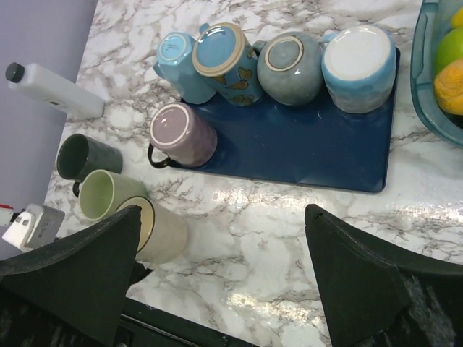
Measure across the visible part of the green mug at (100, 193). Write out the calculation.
Actual size ~ 9.9 cm
Opposite edges: (79, 204), (131, 178)
Size in the image = sqrt((131 - 79)**2 + (204 - 178)**2) = 58 px
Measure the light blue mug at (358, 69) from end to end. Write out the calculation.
Actual size ~ 11.2 cm
Opposite edges: (357, 26), (361, 113)
Size in the image = sqrt((361 - 357)**2 + (113 - 26)**2) = 87 px
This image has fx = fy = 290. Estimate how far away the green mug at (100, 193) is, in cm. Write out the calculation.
Distance from the camera = focal length * actual size / size in the image = 290 * 9.9 / 58 = 49.5 cm
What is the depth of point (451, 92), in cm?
29.3
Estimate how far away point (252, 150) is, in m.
0.470
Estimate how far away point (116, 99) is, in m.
0.647
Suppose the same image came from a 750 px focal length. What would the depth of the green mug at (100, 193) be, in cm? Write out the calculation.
Distance from the camera = focal length * actual size / size in the image = 750 * 9.9 / 58 = 128.0 cm
